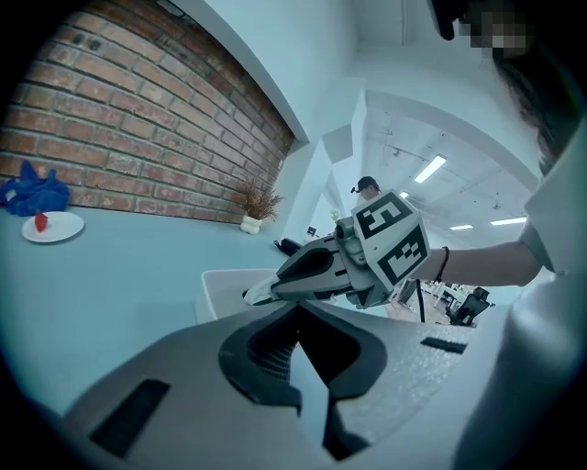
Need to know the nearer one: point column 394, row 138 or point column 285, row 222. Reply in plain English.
That would be point column 285, row 222.
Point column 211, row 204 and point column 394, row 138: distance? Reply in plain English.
About 125.2 inches, straight-line.
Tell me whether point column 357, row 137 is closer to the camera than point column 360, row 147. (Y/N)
Y.
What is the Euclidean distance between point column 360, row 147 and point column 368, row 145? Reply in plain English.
approx 19.2 inches
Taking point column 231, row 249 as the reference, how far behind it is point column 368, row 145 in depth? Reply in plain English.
By about 83.3 inches.
